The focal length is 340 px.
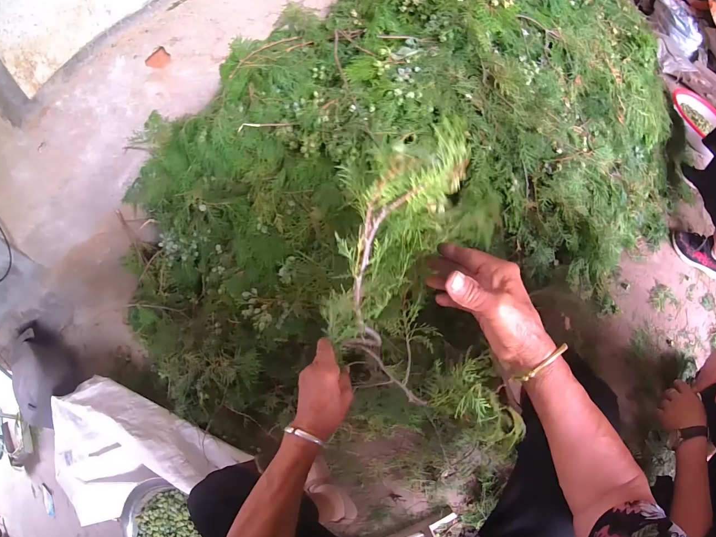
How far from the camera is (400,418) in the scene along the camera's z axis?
0.70 metres

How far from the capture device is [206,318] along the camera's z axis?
2.634 ft

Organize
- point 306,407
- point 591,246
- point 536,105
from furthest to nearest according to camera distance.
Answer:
point 591,246, point 536,105, point 306,407

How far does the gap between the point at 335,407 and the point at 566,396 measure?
0.27m

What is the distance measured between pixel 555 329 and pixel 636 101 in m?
0.61

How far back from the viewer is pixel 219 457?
0.70 meters

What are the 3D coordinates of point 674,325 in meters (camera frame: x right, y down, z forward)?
(0.868, 0.179, 0.621)

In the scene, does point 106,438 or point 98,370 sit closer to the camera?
point 106,438

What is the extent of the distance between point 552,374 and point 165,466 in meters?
0.77

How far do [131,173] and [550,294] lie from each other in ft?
3.81

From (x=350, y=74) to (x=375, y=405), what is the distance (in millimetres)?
731

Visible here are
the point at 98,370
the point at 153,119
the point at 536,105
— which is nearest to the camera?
the point at 536,105

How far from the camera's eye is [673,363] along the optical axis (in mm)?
586

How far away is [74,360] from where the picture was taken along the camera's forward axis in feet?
3.21

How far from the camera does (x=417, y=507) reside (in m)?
0.62

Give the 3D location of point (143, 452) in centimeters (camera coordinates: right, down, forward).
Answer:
(-52.5, 45.7, 62.0)

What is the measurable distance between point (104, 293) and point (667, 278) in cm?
182.7

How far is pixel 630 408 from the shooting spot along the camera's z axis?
1.856 ft

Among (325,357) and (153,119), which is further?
(153,119)

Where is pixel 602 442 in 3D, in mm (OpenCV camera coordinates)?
(225, 169, 226)

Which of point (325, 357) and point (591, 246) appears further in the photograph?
point (591, 246)

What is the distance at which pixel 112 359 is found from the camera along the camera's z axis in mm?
955

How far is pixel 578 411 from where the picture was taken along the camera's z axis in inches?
9.72
